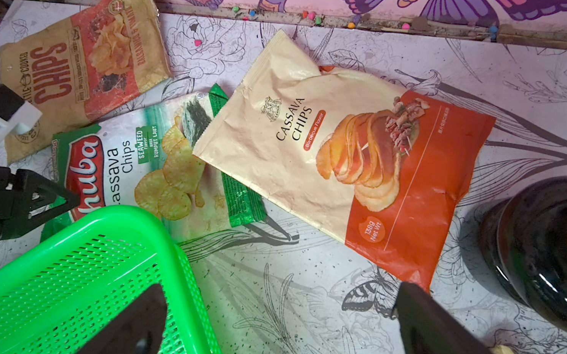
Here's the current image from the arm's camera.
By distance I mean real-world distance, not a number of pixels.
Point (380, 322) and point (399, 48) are thirty-one centimetres apart.
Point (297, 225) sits thirty-one centimetres from the camera.
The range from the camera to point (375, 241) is twenty-seven centimetres.
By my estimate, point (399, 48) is thirty-three centimetres from the camera.
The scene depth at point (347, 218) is twenty-eight centimetres.
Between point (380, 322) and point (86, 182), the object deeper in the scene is point (86, 182).
